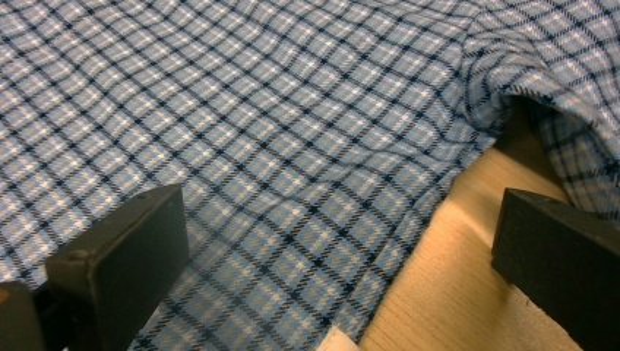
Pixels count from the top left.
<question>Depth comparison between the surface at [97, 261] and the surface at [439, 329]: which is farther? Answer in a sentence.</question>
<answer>I think the surface at [439, 329].</answer>
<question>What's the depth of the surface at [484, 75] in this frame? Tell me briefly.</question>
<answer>Roughly 9.5 cm.</answer>
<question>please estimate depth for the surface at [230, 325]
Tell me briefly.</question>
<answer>Estimated at 8.3 cm.</answer>
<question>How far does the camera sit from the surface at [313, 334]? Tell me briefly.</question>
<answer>8.1 cm or so.</answer>
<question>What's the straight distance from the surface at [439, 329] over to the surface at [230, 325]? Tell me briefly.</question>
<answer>Approximately 5.6 cm.</answer>
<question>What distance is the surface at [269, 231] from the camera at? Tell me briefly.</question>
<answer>Close to 9.1 cm.</answer>
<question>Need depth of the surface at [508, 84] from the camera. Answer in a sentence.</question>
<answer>I'd say 8.6 cm.</answer>
